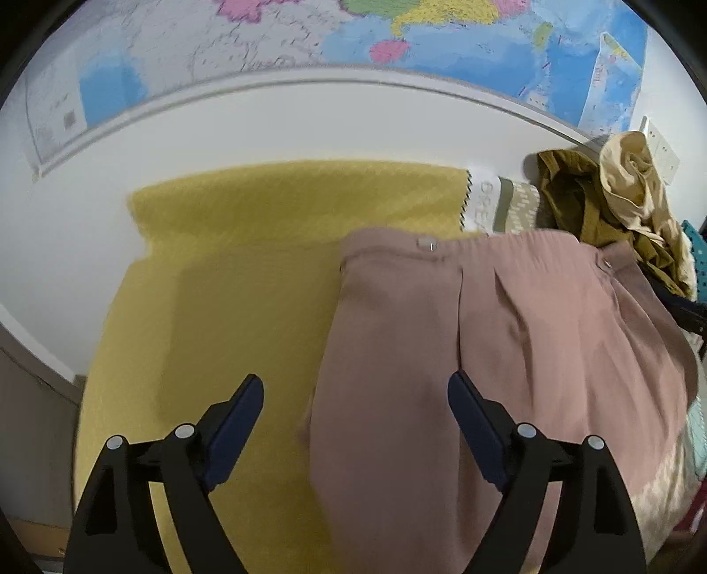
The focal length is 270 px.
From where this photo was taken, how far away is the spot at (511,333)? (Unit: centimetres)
15.8 cm or so.
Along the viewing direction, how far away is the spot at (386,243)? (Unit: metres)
I'd say 0.184 m.
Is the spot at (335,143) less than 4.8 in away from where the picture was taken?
no
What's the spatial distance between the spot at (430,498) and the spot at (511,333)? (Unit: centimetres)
They're about 11.4 cm apart.
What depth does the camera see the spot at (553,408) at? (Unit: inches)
About 5.4 in from the camera.
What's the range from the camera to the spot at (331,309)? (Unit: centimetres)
The spot at (331,309) sits about 21.1 cm away.
